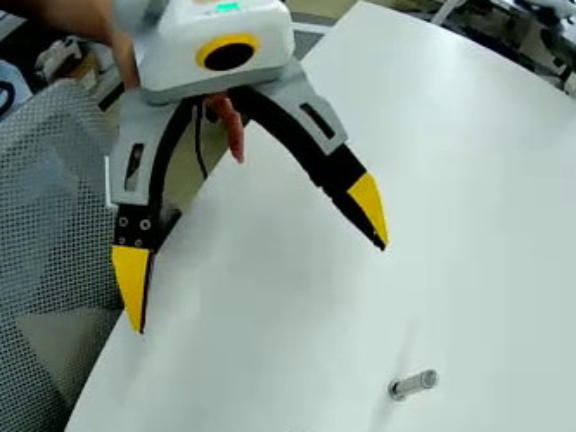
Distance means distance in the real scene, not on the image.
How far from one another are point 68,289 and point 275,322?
18.3 cm

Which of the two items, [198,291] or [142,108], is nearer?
[142,108]

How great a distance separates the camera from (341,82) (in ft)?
1.400

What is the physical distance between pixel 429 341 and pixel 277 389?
0.124 metres

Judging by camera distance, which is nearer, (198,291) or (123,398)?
(123,398)

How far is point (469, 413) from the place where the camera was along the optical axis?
0.740 feet

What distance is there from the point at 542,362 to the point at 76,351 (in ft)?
1.385

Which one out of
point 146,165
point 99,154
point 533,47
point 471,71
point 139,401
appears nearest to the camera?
point 146,165

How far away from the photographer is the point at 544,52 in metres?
1.765

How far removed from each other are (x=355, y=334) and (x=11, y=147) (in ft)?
0.936

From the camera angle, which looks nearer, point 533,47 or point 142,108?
point 142,108

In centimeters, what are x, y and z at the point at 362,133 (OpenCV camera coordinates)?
(7.7, -8.9, 37.6)

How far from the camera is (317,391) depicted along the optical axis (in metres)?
0.233

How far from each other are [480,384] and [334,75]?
37.7 centimetres

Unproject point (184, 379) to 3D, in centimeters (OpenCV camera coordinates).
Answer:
(-7.5, 11.3, 23.2)

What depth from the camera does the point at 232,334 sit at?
253mm

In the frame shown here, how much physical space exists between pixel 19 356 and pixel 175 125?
0.229m

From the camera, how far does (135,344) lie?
243 millimetres

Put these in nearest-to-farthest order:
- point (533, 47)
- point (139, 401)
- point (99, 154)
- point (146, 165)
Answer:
1. point (146, 165)
2. point (139, 401)
3. point (99, 154)
4. point (533, 47)

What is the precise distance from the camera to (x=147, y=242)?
17.8cm

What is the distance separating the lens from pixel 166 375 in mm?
233

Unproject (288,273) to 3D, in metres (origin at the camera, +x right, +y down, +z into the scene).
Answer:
(0.000, 0.045, 0.282)

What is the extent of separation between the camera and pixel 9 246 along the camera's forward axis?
0.723ft
